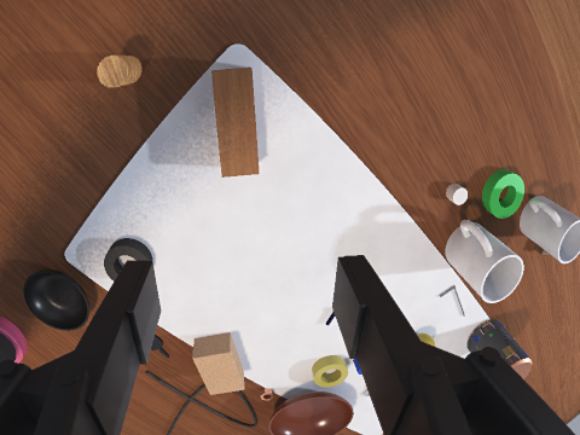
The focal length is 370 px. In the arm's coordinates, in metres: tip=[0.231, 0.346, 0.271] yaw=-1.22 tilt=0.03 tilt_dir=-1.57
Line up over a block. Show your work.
Block: at (236, 121)
Spot straight below the gripper: (235, 132)
Gap right in the picture ≈ 0.002 m
Gap up in the picture ≈ 0.010 m
Picture right, in the arm's axes = (cos(yaw), sin(yaw)) = (cos(-1.22), sin(-1.22)) = (0.344, -0.939)
Picture up, in the arm's axes = (-sin(yaw), cos(yaw)) = (0.939, 0.344)
Move = gap right * picture right + gap up * picture up = 0.002 * (0.344, -0.939) + 0.010 * (0.939, 0.344) = (0.010, 0.002) m
Goal = tip + move = (0.231, 0.346) + (0.010, 0.002) = (0.241, 0.348) m
Distance to move = sqrt(0.010^2 + 0.002^2) = 0.010 m
Lined up to begin with (within 0.02 m)? 0.010 < 0.02, so yes
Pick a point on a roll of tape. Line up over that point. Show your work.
Roll of tape: at (127, 249)
Spot straight below the gripper: (235, 132)
Gap right in the picture ≈ -0.126 m
Gap up in the picture ≈ -0.130 m
Picture right, in the arm's axes = (cos(yaw), sin(yaw)) = (cos(-1.22), sin(-1.22)) = (0.344, -0.939)
Picture up, in the arm's axes = (-sin(yaw), cos(yaw)) = (0.939, 0.344)
Move = gap right * picture right + gap up * picture up = -0.126 * (0.344, -0.939) + (-0.130) * (0.939, 0.344) = (-0.165, 0.074) m
Goal = tip + move = (0.231, 0.346) + (-0.165, 0.074) = (0.066, 0.420) m
Distance to move = sqrt((-0.165)^2 + 0.074^2) = 0.181 m
Lined up to begin with (within 0.02 m)? 0.181 >= 0.02, so no
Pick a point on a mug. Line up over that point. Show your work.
Mug: at (482, 261)
Spot straight below the gripper: (235, 132)
Gap right in the picture ≈ 0.284 m
Gap up in the picture ≈ -0.139 m
Picture right, in the arm's axes = (cos(yaw), sin(yaw)) = (cos(-1.22), sin(-1.22)) = (0.344, -0.939)
Picture up, in the arm's axes = (-sin(yaw), cos(yaw)) = (0.939, 0.344)
Move = gap right * picture right + gap up * picture up = 0.284 * (0.344, -0.939) + (-0.139) * (0.939, 0.344) = (-0.033, -0.314) m
Goal = tip + move = (0.231, 0.346) + (-0.033, -0.314) = (0.198, 0.032) m
Distance to move = sqrt((-0.033)^2 + (-0.314)^2) = 0.316 m
Lined up to begin with (within 0.02 m)? 0.316 >= 0.02, so no
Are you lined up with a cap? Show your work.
Cap: at (457, 193)
Spot straight below the gripper: (235, 132)
Gap right in the picture ≈ 0.266 m
Gap up in the picture ≈ -0.076 m
Picture right, in the arm's axes = (cos(yaw), sin(yaw)) = (cos(-1.22), sin(-1.22)) = (0.344, -0.939)
Picture up, in the arm's axes = (-sin(yaw), cos(yaw)) = (0.939, 0.344)
Move = gap right * picture right + gap up * picture up = 0.266 * (0.344, -0.939) + (-0.076) * (0.939, 0.344) = (0.020, -0.276) m
Goal = tip + move = (0.231, 0.346) + (0.020, -0.276) = (0.251, 0.070) m
Distance to move = sqrt(0.020^2 + (-0.276)^2) = 0.277 m
Lined up (within 0.02 m)? 0.277 >= 0.02, so no
